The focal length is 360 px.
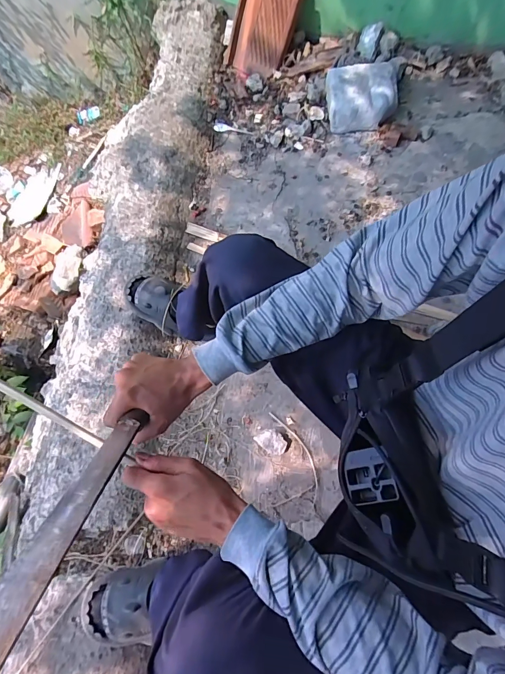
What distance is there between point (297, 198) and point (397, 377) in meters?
0.970

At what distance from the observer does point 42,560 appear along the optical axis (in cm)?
30.9

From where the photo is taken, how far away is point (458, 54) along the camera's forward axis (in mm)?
1357

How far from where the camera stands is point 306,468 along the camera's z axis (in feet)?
3.014

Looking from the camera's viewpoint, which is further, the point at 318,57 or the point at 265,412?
the point at 318,57

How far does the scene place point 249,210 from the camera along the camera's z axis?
1.212m

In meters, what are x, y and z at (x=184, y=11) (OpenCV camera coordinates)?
(-0.257, -1.226, 1.374)

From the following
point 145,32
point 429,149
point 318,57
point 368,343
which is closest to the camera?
point 368,343

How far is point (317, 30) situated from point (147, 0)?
0.672 m

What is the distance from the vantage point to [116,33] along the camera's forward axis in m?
1.610

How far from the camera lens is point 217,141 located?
1.324 m

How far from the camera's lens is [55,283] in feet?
4.751

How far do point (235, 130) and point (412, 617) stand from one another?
4.733 ft

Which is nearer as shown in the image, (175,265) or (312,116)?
(175,265)

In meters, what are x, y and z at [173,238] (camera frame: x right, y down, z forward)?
(-0.252, -0.312, 1.149)

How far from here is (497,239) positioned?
287 mm

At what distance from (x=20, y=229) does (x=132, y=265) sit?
1.084 meters

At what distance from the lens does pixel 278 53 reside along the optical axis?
1.440 m

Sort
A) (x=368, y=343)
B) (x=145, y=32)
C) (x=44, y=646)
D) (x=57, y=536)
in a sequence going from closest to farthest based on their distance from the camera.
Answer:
(x=57, y=536)
(x=368, y=343)
(x=44, y=646)
(x=145, y=32)

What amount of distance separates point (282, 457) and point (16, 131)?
2201mm

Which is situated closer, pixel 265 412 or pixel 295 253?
pixel 265 412

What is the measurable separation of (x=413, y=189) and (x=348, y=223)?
24.8 centimetres

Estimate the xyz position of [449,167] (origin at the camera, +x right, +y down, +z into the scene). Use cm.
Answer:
(65.0, -56.0, 120.4)
